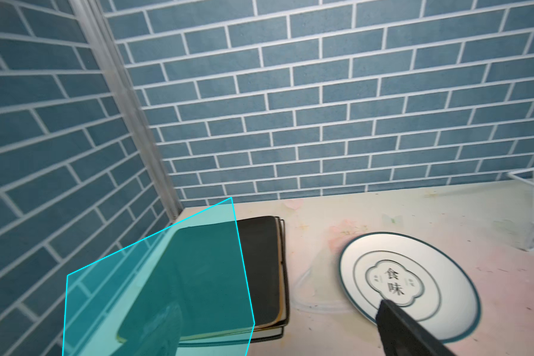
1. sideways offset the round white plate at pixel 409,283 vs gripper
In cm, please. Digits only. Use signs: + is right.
20.6
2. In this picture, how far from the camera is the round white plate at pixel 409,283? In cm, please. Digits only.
31.2
